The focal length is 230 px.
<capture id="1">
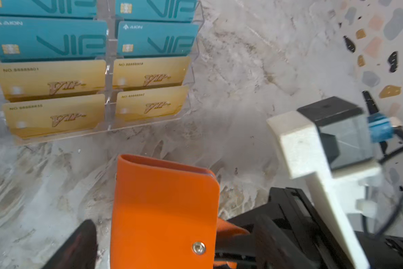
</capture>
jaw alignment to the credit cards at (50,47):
10 centimetres to the left, then 4 centimetres up
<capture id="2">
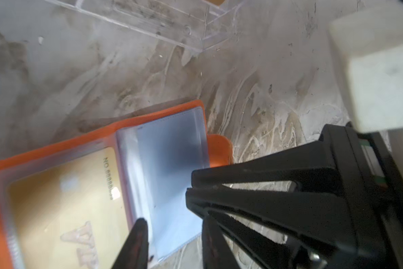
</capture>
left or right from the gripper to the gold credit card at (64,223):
Left
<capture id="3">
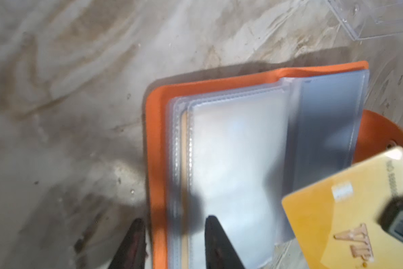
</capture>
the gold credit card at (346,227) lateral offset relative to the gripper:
8 centimetres to the right
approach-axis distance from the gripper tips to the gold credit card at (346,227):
1 centimetre
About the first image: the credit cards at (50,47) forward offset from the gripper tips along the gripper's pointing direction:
14 centimetres
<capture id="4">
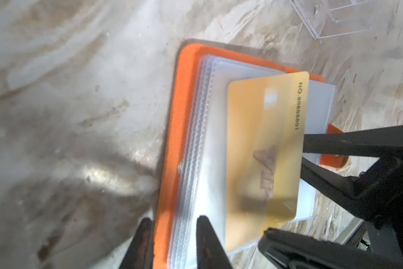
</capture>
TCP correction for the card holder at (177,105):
0 centimetres to the right, then 4 centimetres up
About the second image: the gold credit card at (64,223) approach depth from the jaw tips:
2 centimetres
